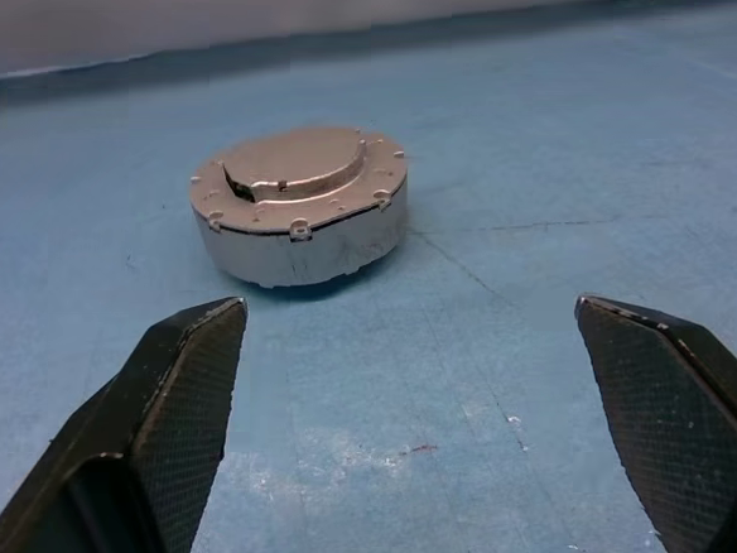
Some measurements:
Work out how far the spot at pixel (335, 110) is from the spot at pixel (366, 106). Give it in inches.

About 0.9in

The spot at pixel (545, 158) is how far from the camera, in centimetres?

About 27.7cm

